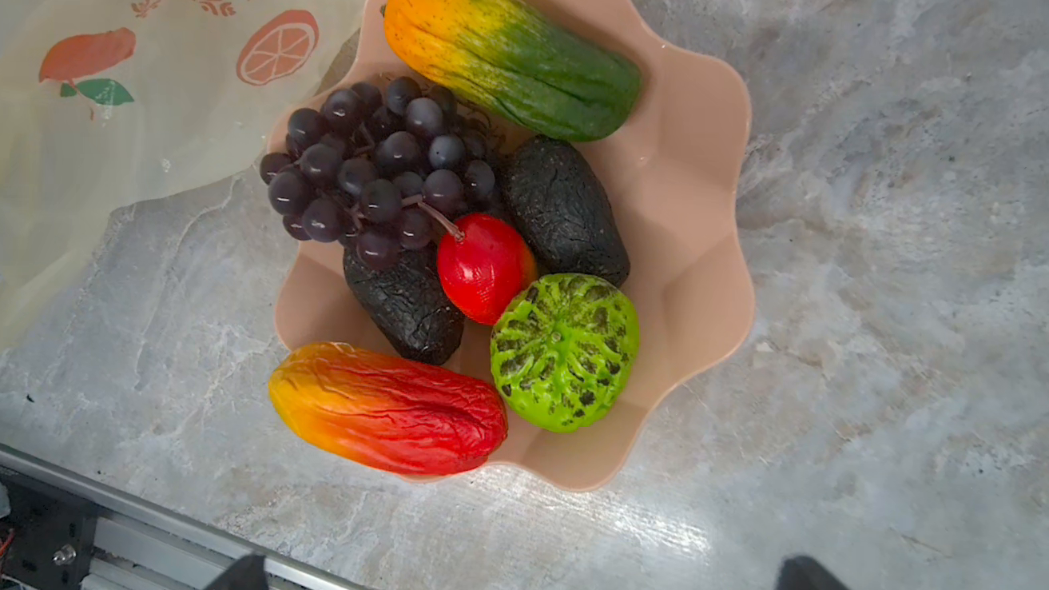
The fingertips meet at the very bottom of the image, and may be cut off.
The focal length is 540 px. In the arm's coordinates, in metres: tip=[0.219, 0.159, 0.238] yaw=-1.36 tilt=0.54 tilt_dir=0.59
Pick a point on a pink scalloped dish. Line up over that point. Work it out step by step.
Pink scalloped dish: at (703, 201)
Going straight down, the gripper lands at: (607, 412)
Error right in the image ≈ 0.046 m
Error up in the image ≈ 0.094 m
Image right, in the arm's axes = (cos(yaw), sin(yaw)) = (cos(-1.36), sin(-1.36)) = (0.209, -0.978)
Image up, in the arm's axes = (-sin(yaw), cos(yaw)) = (0.978, 0.209)
Move = error right × image right + error up × image up = 0.046 × (0.209, -0.978) + 0.094 × (0.978, 0.209) = (0.102, -0.025) m
Target = tip + move = (0.219, 0.159) + (0.102, -0.025) = (0.321, 0.134) m
Length of the move = √(0.102² + (-0.025)²) = 0.105 m
Already lined up (within 0.02 m)? 0.105 ≥ 0.02, so no
